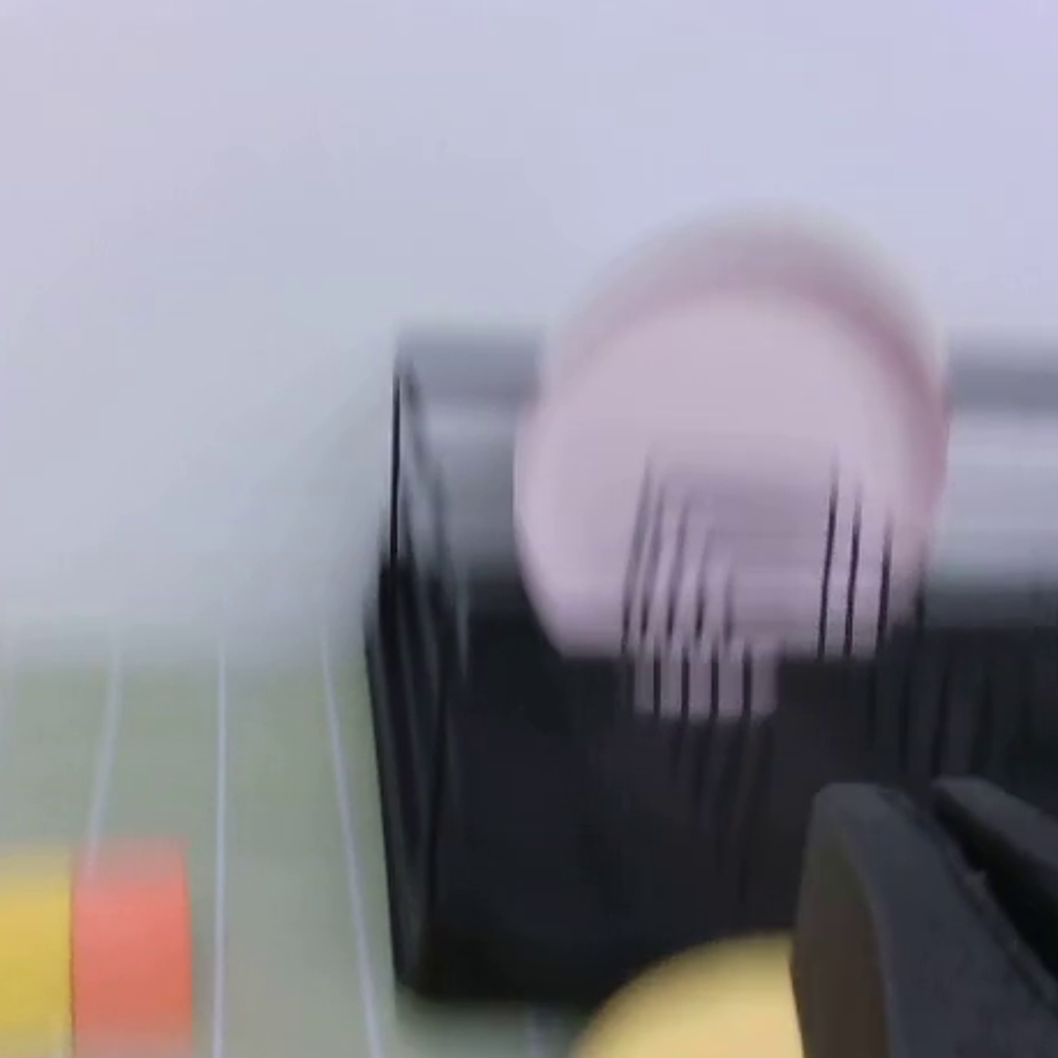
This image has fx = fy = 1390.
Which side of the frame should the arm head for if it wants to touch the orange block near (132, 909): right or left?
left

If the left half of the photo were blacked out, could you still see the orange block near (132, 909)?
no

